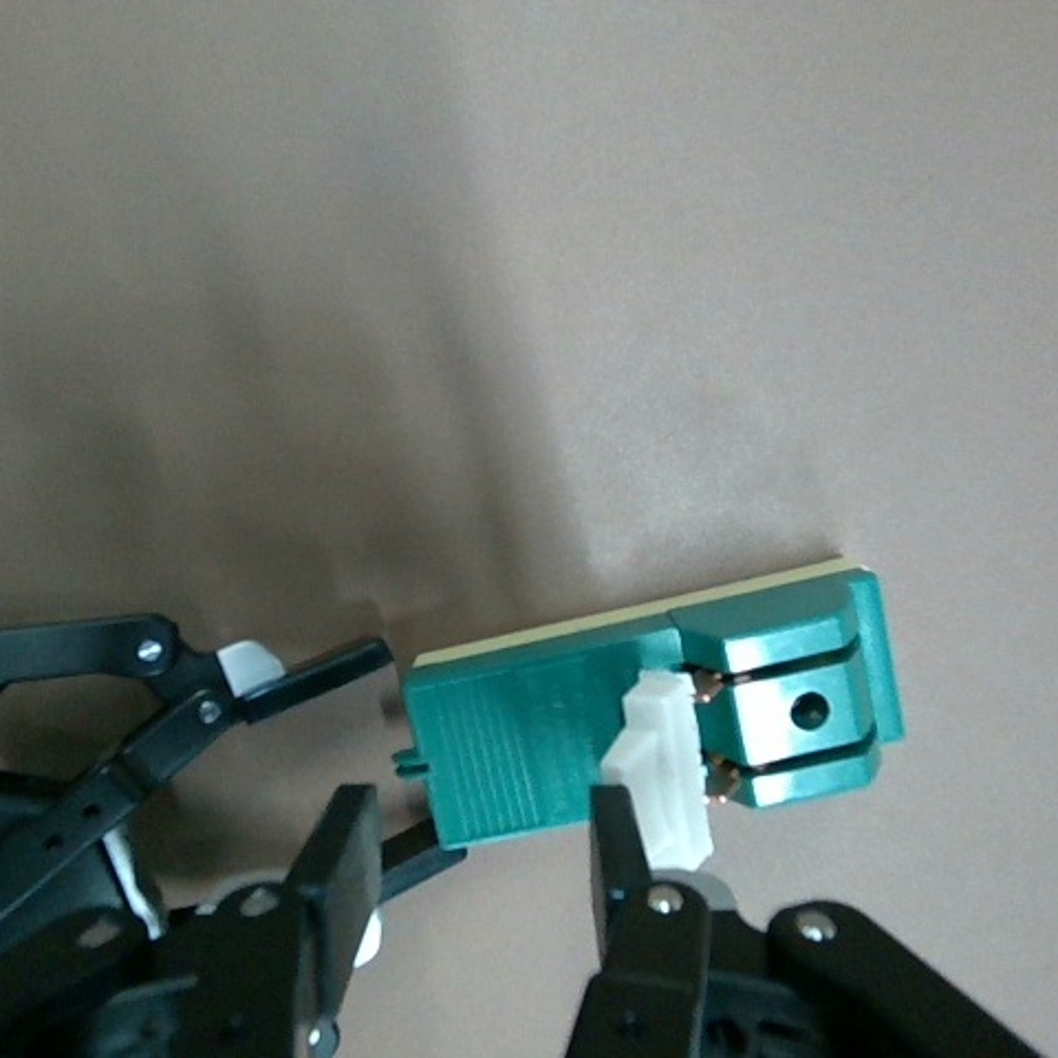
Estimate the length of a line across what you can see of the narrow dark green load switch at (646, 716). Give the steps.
Physical size ≈ 12.4 cm
Edges: (400, 769), (891, 664)
Size in the image = √((891 - 400)² + (769 - 664)²) = 502 px
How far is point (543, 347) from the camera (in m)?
0.23
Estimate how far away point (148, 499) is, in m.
0.23
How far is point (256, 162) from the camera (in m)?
0.22
